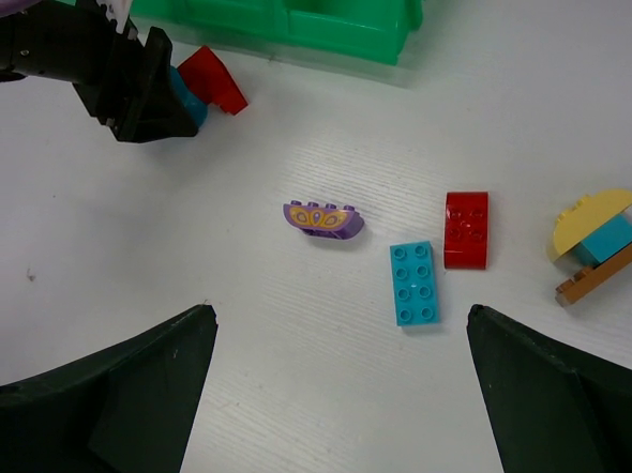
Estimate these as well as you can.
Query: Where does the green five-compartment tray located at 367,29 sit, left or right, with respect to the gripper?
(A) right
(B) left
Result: A
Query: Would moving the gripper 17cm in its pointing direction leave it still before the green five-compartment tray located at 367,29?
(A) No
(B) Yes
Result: B
